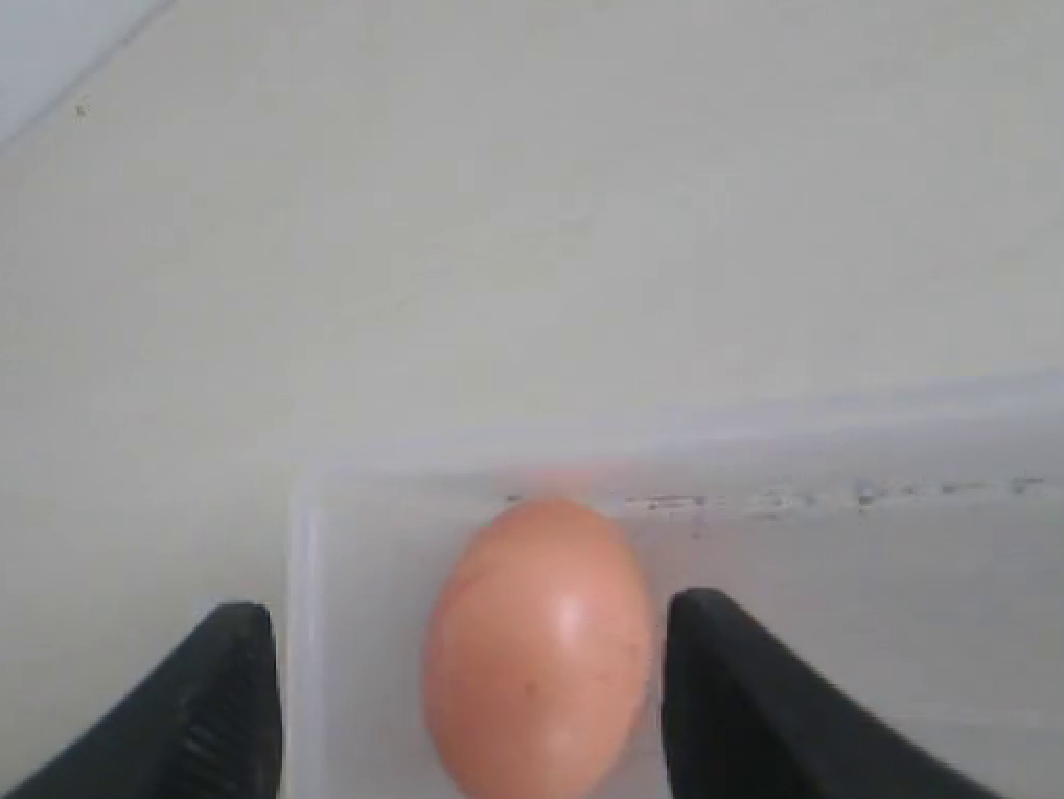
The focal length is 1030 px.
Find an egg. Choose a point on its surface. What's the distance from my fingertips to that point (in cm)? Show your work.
Where the fingertips would meet: pixel (467, 675), depth ≈ 12.0 cm
Egg: pixel (540, 657), depth ≈ 17.3 cm
Forward = object depth - fingertip depth = 17.3 - 12.0 = 5.3 cm
Right of the fingertips ≈ 1.3 cm
Down from the fingertips ≈ 1.2 cm
Total distance = √(forward² + right² + down²) = √(5.3² + 1.3² + 1.2²) = 5.6 cm
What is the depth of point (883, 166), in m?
0.201
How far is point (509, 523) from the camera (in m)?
0.196
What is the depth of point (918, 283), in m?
0.193
